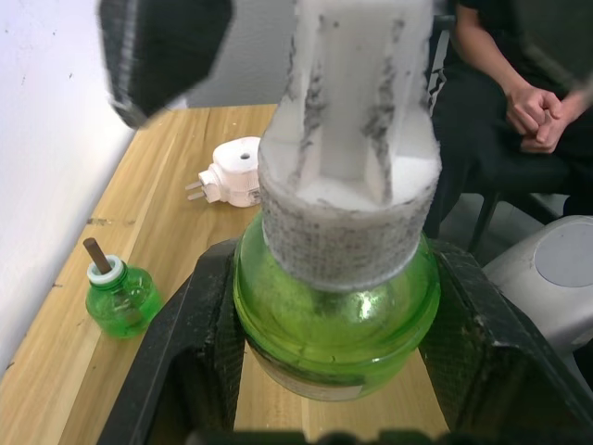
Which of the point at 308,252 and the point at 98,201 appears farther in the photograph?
the point at 98,201

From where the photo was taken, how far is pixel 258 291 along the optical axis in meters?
0.065

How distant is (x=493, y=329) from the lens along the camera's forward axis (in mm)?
60

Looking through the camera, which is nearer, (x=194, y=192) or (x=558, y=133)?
(x=194, y=192)

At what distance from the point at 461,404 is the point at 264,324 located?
0.038 metres

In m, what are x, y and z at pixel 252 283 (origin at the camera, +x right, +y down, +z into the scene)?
(-0.008, 0.011, 0.067)

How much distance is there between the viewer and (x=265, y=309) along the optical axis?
6.4 cm

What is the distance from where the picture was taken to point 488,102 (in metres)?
0.819

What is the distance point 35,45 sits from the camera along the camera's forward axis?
0.293 meters

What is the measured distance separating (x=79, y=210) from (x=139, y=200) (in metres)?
0.054

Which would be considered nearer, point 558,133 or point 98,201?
point 98,201

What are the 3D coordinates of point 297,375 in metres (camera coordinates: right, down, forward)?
(0.000, 0.028, 0.065)

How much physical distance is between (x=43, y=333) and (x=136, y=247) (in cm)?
9.1

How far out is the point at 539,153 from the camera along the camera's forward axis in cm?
76.4

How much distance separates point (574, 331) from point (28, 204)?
1.433 feet

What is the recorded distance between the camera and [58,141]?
316mm

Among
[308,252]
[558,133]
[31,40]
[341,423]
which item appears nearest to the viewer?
[308,252]

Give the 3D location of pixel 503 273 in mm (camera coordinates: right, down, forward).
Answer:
(190, 47, 329)

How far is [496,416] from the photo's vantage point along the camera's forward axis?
0.201 ft

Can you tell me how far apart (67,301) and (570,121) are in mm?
868

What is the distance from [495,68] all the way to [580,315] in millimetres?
736

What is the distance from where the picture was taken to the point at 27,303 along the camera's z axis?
0.271m

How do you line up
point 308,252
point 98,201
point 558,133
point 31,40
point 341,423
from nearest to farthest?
point 308,252 → point 341,423 → point 31,40 → point 98,201 → point 558,133
